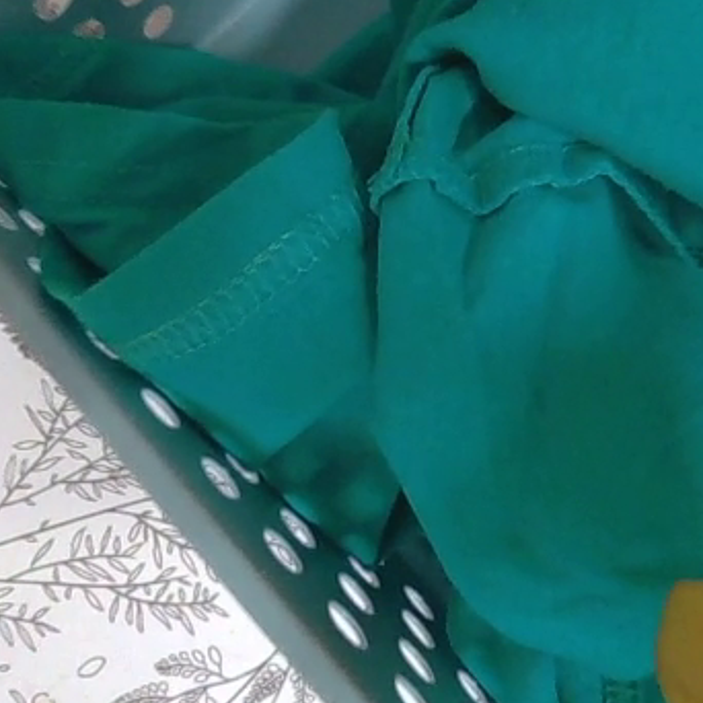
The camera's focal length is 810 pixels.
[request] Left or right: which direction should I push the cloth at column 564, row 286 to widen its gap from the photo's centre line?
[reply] right
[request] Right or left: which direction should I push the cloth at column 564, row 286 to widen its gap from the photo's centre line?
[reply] right
